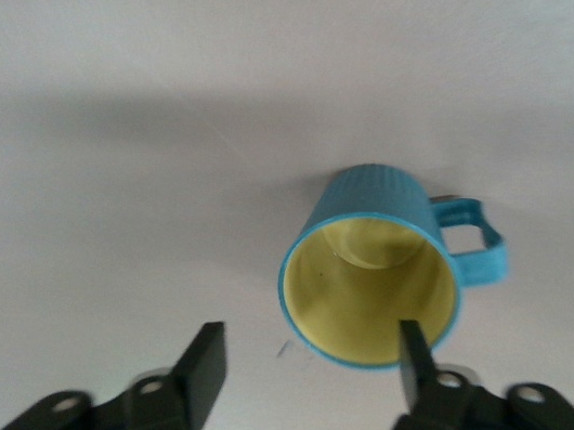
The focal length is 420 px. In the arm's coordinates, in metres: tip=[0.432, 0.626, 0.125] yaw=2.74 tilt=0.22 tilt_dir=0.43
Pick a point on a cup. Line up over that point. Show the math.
Cup: at (369, 264)
Where the gripper would land: (347, 229)
Gap right in the picture ~ 0.015 m
Gap up in the picture ~ -0.024 m
Picture right, in the arm's axes = (cos(yaw), sin(yaw)) = (cos(2.74), sin(2.74)) = (-0.920, 0.391)
Picture up, in the arm's axes = (-sin(yaw), cos(yaw)) = (-0.391, -0.920)
Move = gap right * picture right + gap up * picture up = 0.015 * (-0.920, 0.391) + (-0.024) * (-0.391, -0.920) = (-0.004, 0.028) m
New position = tip + move = (0.432, 0.626) + (-0.004, 0.028) = (0.428, 0.654) m
Length of the move = sqrt((-0.004)**2 + 0.028**2) = 0.028 m
Lined up to begin with (within 0.02 m)? 0.028 >= 0.02, so no
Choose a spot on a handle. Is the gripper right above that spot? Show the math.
Handle: at (482, 266)
Where the gripper would land: (347, 229)
Gap right in the picture ~ 0.077 m
Gap up in the picture ~ 0.000 m
Picture right, in the arm's axes = (cos(yaw), sin(yaw)) = (cos(2.74), sin(2.74)) = (-0.920, 0.391)
Picture up, in the arm's axes = (-sin(yaw), cos(yaw)) = (-0.391, -0.920)
Move = gap right * picture right + gap up * picture up = 0.077 * (-0.920, 0.391) + 0.000 * (-0.391, -0.920) = (-0.071, 0.030) m
New position = tip + move = (0.432, 0.626) + (-0.071, 0.030) = (0.361, 0.656) m
Length of the move = sqrt((-0.071)**2 + 0.030**2) = 0.077 m
Lined up (within 0.02 m)? 0.077 >= 0.02, so no
